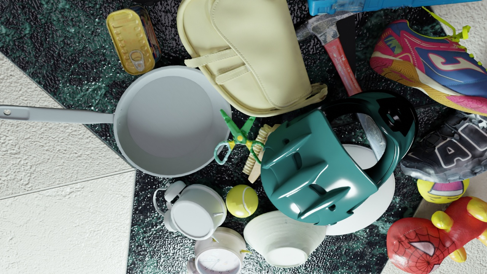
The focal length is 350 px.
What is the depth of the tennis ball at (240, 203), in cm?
70.0
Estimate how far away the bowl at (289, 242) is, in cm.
72.6
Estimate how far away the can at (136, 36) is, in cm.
56.2
